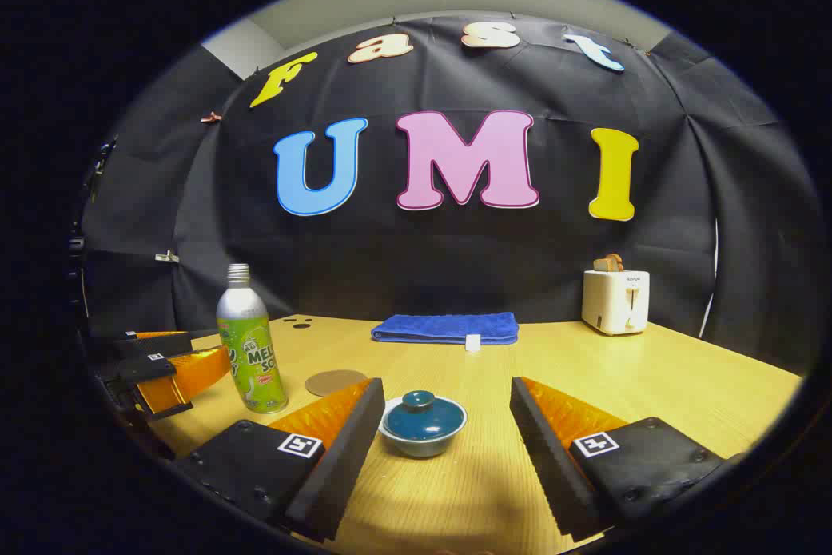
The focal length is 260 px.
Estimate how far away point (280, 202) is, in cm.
67.8
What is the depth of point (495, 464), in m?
0.170
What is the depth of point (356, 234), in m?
0.709
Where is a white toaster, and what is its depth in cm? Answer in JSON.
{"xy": [615, 301], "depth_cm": 50.6}
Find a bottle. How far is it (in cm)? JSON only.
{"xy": [251, 347], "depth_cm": 19.8}
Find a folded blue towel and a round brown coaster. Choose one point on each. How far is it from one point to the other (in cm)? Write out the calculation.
Folded blue towel: at (446, 329), depth ≈ 63.9 cm
Round brown coaster: at (336, 381), depth ≈ 34.6 cm
Difference in the image plane ≈ 17.7 cm
Depth difference = 63.9 − 34.6 = 29.3 cm
Total distance = √(difference in the image plane² + depth difference²) = √(17.7² + 29.3²) = 34.2 cm
